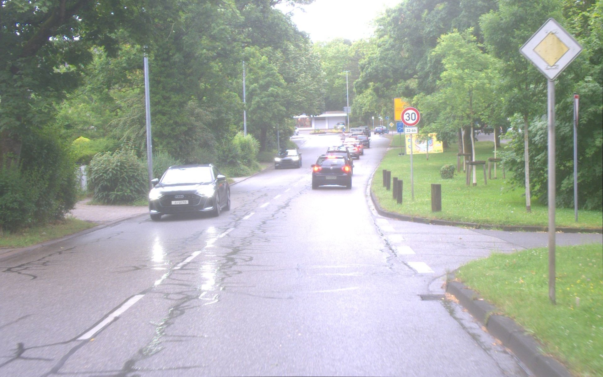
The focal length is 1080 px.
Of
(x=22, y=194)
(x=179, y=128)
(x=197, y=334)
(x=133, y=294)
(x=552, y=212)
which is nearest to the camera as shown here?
(x=197, y=334)

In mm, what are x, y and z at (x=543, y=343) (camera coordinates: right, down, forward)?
(1878, 1215, 8295)

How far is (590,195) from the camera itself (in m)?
30.9

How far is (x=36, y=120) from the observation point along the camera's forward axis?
22.2 metres

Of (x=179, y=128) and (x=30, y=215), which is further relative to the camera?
(x=179, y=128)

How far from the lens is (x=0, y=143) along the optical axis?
948 inches

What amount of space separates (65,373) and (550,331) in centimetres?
372

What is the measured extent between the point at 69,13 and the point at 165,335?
15.1 meters

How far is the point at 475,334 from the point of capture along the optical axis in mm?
9651

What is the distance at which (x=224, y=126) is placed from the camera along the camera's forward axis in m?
58.0

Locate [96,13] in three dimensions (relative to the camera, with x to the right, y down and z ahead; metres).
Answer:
(-4.59, -3.85, 24.35)

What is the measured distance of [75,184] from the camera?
89.8 feet

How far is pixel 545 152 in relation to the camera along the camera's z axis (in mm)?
31629

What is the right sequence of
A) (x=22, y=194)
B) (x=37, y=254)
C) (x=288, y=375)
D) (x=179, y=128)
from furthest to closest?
1. (x=179, y=128)
2. (x=22, y=194)
3. (x=37, y=254)
4. (x=288, y=375)

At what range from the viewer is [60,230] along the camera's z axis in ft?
77.8

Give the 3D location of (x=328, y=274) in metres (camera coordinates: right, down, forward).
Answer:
(0.39, 1.20, 14.48)

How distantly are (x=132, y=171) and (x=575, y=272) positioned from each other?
26252 millimetres

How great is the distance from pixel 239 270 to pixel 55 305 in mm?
3469

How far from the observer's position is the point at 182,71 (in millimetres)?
45139

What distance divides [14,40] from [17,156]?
2547 millimetres

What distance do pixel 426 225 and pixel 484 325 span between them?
15000mm

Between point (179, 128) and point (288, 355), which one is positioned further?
point (179, 128)

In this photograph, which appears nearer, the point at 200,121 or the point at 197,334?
the point at 197,334
